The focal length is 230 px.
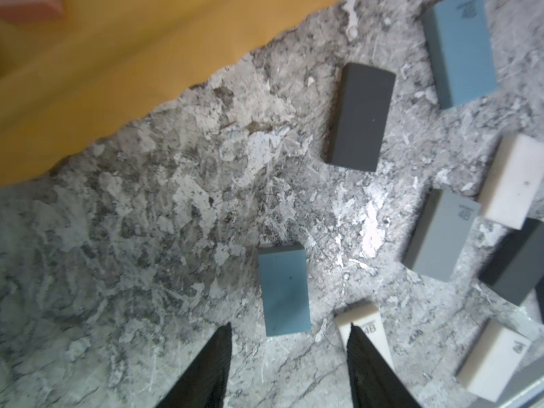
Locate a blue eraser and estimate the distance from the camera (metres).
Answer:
(283, 289), 0.117 metres

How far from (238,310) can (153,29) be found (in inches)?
5.24

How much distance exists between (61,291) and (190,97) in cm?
11.3

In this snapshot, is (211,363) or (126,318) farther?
(126,318)

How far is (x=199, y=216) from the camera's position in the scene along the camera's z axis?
11.9 centimetres

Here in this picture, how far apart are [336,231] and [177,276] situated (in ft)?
0.29

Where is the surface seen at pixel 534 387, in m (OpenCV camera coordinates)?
(0.183, 0.120, 0.145)

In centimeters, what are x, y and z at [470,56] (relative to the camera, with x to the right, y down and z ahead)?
(9.4, -6.6, 10.4)

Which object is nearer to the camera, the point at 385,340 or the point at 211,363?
the point at 211,363

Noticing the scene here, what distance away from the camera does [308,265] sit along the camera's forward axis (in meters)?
0.12

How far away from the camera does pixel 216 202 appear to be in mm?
118

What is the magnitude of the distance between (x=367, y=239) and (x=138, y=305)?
0.422ft

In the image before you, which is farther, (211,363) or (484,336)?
(484,336)

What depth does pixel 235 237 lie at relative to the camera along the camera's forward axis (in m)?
0.12

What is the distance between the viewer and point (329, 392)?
138 millimetres

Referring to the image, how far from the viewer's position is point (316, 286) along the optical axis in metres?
0.13

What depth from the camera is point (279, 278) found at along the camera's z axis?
11.6cm

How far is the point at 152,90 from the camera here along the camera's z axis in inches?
4.11

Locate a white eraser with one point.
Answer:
[361, 320]
